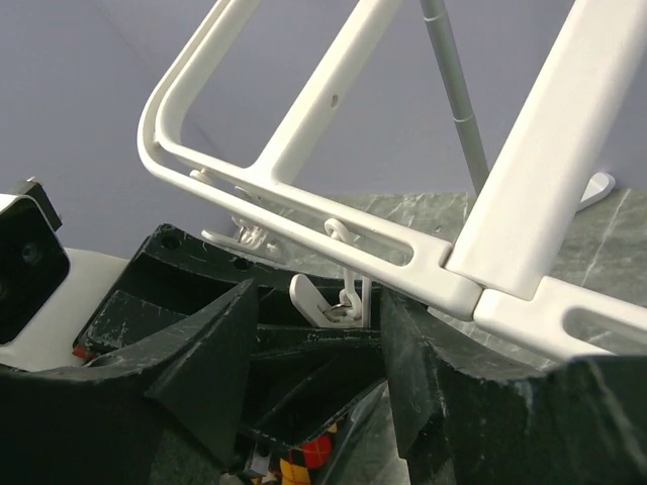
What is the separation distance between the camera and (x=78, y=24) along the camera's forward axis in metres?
0.724

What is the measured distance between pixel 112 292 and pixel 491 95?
585 millimetres

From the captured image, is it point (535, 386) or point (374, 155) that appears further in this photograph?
point (374, 155)

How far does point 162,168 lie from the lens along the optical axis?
0.597 feet

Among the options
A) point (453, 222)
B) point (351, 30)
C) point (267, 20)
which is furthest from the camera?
point (453, 222)

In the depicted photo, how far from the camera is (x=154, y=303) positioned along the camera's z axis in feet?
0.505

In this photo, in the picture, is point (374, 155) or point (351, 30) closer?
point (351, 30)

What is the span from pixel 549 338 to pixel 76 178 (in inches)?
32.93

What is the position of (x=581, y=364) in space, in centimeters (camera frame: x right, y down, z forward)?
(2.1, 1.0, 3.3)

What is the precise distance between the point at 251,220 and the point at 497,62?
1.723ft

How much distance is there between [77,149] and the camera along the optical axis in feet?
2.395

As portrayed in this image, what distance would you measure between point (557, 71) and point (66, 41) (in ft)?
2.823

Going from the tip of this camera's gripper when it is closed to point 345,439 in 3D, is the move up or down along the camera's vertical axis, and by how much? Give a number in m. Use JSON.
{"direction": "down", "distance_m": 0.212}

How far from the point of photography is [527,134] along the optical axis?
11.5 centimetres

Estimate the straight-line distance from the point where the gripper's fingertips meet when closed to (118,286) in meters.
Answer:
0.076

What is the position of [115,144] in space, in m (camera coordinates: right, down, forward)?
(-0.431, -0.190, 0.787)

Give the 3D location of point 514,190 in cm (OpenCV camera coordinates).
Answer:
(5.1, -1.4, 11.0)

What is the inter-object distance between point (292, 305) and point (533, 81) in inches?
21.20

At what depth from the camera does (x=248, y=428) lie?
6.36 inches

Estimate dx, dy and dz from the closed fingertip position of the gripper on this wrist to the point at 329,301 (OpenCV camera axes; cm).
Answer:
(0.5, 0.7, 1.3)

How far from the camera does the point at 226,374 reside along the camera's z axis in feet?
0.338

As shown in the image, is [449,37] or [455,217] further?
[455,217]

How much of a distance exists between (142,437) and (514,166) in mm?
109

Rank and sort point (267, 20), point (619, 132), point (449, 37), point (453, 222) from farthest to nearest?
point (453, 222), point (267, 20), point (619, 132), point (449, 37)

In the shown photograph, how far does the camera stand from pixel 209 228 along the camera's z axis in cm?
98.0

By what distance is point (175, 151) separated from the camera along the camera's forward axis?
18.2cm

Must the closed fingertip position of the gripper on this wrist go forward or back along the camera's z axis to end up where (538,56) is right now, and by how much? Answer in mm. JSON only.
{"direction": "forward", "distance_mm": 363}
